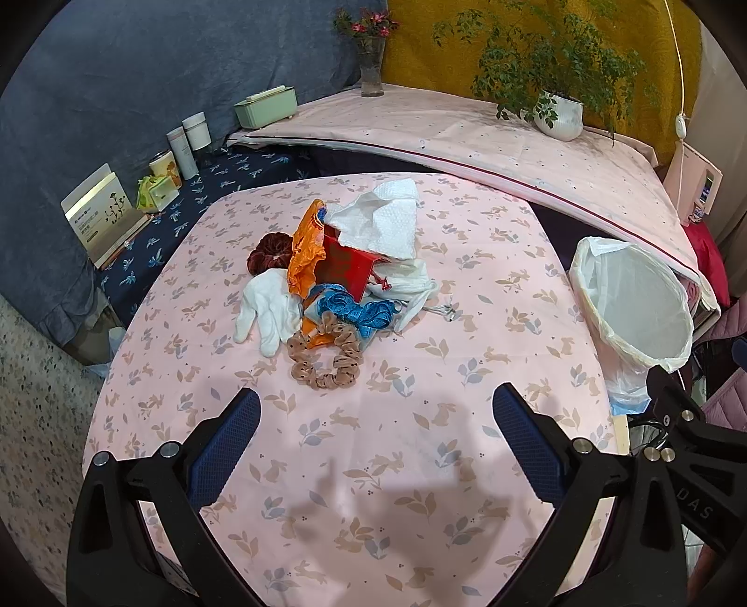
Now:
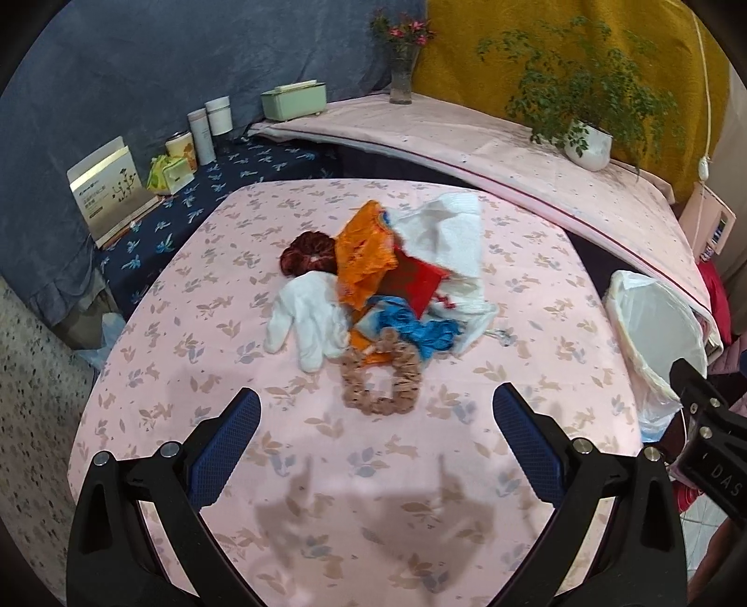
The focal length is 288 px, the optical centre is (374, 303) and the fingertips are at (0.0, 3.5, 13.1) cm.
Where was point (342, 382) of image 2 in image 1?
[293, 362]
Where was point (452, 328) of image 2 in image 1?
[387, 307]
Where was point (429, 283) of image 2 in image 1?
[362, 268]
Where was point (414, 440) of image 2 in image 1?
[356, 412]
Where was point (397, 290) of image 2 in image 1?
[336, 277]
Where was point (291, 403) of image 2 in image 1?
[254, 384]
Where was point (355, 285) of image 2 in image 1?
[296, 277]
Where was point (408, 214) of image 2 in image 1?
[344, 207]
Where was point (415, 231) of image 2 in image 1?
[357, 222]
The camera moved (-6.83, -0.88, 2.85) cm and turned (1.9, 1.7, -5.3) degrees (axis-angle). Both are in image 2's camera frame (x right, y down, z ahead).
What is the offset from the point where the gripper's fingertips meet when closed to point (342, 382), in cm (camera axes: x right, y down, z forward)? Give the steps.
Same point in image 1: (293, 362)
Lens distortion: small
With the camera's turn undone = (293, 362) rotated by (-1.9, -1.7, 5.3) degrees = (277, 364)
Shift in x = 277 - 342 = -65 px
Pixels from centre = 277 - 374 = -97 px
Depth = (focal length * move right - pixels from centre * move ahead) / shift = (288 * (-6.83) - (-97) * 2.85) / (-65) = (-1967.04 - (-276.45)) / (-65) = -1690.59 / (-65) = 26.0 cm
Right of the camera: about -3.0 cm
Down from the camera: about 7.4 cm
From the fingertips = (right, down, depth) - fingertips = (-3.0, 7.4, 26.0) - (0.0, 3.5, 13.1) = (-3.0, 3.9, 12.9) cm
Between the fingers? no
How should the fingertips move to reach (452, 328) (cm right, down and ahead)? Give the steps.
Same point in image 1: (387, 307)
Lens distortion: small
With the camera's turn undone = (387, 307) rotated by (-1.9, -1.7, 5.3) degrees = (378, 317)
Shift in x = 378 - 452 = -74 px
Pixels from centre = 378 - 374 = 4 px
Depth = (focal length * move right - pixels from centre * move ahead) / shift = (288 * (-6.83) - 4 * 2.85) / (-74) = (-1967.04 - 11.4) / (-74) = -1978.44 / (-74) = 26.7 cm
Right of the camera: about 7.4 cm
Down from the camera: about 2.4 cm
From the fingertips = (right, down, depth) - fingertips = (7.4, 2.4, 26.7) - (0.0, 3.5, 13.1) = (7.4, -1.1, 13.6) cm
Between the fingers? no
